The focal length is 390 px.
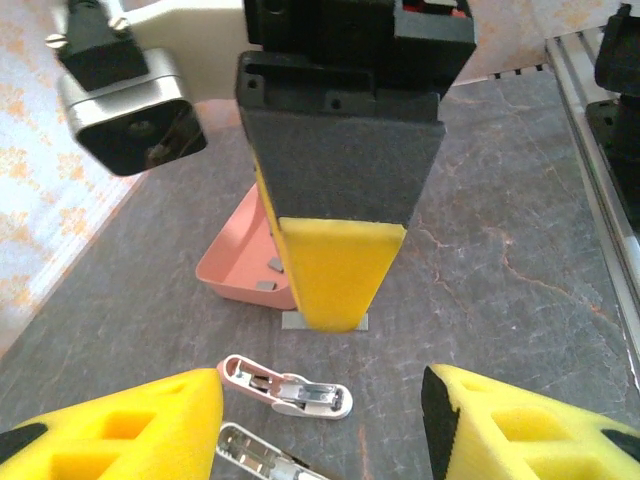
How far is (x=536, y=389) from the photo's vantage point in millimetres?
292

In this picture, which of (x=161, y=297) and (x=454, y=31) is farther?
(x=161, y=297)

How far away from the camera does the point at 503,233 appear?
0.399 metres

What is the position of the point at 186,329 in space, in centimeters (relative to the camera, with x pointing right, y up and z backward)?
(-14.8, -10.2, -45.2)

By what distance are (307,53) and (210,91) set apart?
1.92 inches

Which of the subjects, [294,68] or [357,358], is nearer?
[294,68]

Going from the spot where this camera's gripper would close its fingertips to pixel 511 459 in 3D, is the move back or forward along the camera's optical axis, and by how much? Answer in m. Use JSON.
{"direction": "back", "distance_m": 0.038}

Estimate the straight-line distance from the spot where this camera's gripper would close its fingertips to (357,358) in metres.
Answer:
0.276

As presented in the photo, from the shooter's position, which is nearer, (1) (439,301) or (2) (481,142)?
(1) (439,301)

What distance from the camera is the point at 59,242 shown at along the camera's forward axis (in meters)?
0.634

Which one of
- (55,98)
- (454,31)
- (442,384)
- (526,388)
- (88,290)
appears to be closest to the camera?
(442,384)

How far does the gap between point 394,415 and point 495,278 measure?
15.8cm

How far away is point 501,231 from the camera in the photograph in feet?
1.318

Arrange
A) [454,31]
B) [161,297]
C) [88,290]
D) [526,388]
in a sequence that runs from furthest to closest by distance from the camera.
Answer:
1. [88,290]
2. [161,297]
3. [526,388]
4. [454,31]

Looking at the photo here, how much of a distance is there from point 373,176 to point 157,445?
0.079 metres

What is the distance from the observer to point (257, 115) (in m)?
0.109

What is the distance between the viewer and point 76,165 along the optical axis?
67.0 centimetres

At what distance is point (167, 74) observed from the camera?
13.1 cm

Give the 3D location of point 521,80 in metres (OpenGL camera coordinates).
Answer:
(0.304, 0.236, -0.574)

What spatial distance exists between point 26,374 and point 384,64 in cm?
57.7

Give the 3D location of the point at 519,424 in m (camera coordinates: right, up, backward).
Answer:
(0.037, -0.033, -0.071)

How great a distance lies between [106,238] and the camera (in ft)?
2.149

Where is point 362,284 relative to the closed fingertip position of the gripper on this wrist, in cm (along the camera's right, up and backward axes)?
(1.2, 2.2, -1.9)

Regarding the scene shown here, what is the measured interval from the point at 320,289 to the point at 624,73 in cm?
37.9

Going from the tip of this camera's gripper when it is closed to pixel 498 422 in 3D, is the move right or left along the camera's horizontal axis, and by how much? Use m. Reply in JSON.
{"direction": "right", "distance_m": 0.032}

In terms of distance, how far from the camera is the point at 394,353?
34.9cm

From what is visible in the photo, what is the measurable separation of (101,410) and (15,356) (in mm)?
589
